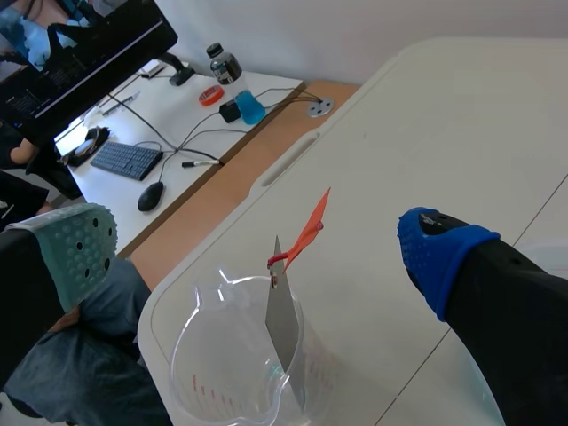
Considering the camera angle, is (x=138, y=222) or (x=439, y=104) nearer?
(x=439, y=104)

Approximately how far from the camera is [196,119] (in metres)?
1.143

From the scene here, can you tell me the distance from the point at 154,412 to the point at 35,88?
42.80 inches

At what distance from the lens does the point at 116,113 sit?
1539 mm

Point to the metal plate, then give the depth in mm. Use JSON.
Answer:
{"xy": [282, 324], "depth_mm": 170}

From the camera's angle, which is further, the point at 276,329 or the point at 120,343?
the point at 120,343

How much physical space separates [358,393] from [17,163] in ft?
8.057

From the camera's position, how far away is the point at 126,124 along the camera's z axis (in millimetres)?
1386

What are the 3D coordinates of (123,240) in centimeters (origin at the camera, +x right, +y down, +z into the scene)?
(-42.4, 7.4, 88.5)

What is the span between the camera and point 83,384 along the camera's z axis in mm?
968

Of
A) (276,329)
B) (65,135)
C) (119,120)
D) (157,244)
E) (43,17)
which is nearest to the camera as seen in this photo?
(276,329)

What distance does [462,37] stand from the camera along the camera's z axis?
454 mm

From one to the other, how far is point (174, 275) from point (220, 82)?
0.629m

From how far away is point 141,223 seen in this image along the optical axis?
89.8cm

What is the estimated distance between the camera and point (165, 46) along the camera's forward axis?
1.209 metres

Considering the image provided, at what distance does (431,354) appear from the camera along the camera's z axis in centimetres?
24.2

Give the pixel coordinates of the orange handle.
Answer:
(311, 226)

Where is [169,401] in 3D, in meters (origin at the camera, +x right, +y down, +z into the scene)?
(-0.107, 0.170, 0.307)

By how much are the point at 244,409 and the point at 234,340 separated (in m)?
0.053
